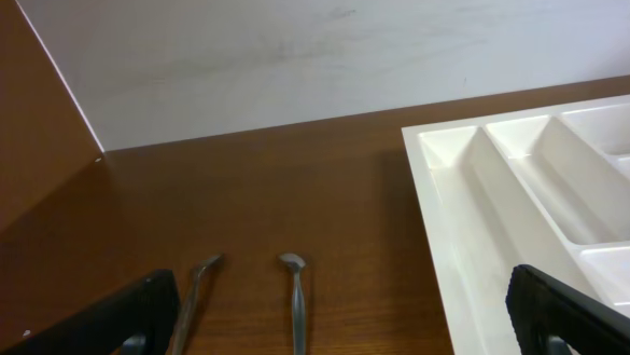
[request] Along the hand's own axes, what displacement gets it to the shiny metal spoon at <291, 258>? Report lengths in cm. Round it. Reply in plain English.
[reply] You'd move 5cm to the left, 16cm down and 19cm forward.
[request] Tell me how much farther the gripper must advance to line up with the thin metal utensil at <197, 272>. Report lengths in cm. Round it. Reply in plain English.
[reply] 19cm ahead.
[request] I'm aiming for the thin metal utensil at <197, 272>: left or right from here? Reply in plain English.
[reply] The answer is left.
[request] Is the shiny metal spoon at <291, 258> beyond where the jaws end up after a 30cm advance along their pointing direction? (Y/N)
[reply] N
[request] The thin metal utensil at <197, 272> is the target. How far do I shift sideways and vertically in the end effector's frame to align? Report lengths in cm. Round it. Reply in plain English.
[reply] Shift 15cm to the left and 18cm down.
